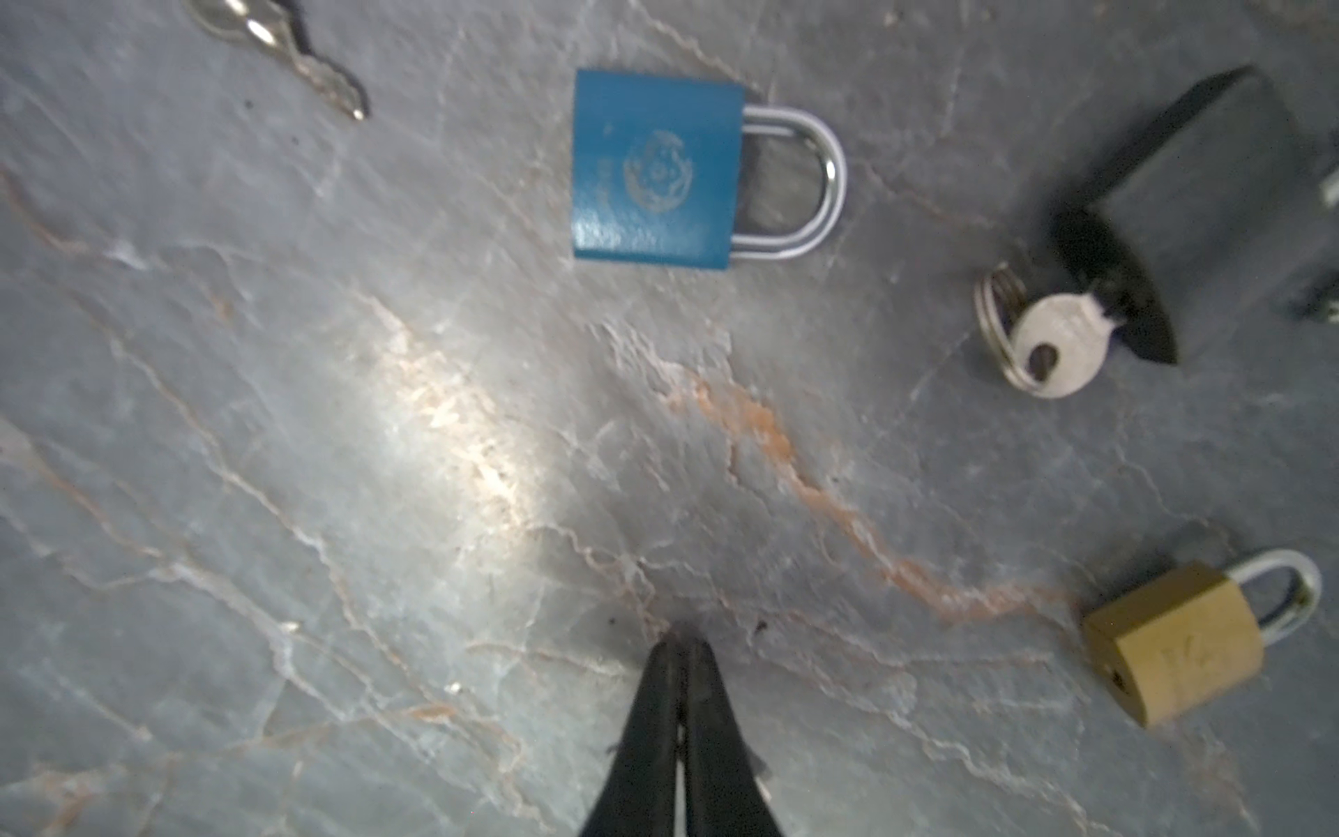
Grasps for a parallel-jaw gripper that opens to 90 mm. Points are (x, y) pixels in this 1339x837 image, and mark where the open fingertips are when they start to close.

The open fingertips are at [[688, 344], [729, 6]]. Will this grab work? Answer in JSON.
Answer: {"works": true}

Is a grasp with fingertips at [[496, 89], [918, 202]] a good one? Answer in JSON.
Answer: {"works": true}

